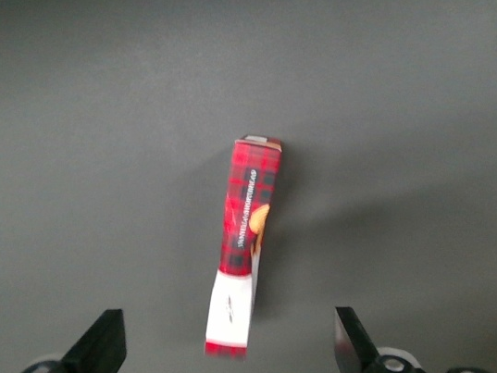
In the direction the gripper is pointing, how far off is the box at (249, 237)?
1: 266mm 2: 155mm
=> 2
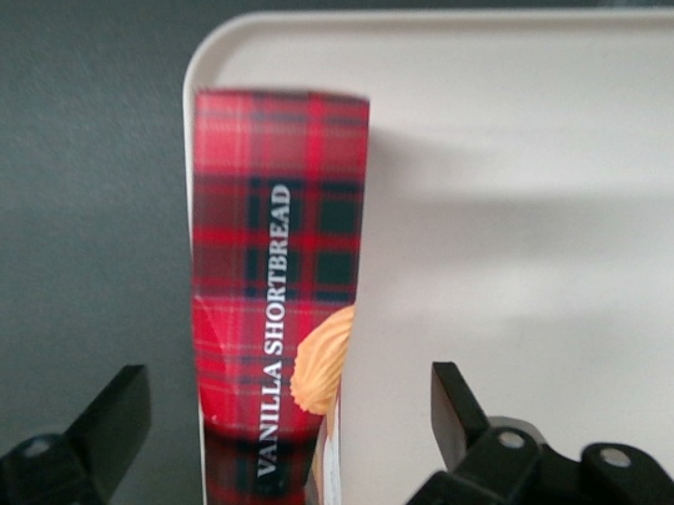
In the direction the gripper is pointing, how far off is the tray at (543, 220)?
1: 68mm 2: 113mm 3: 188mm 4: 41mm
=> 1
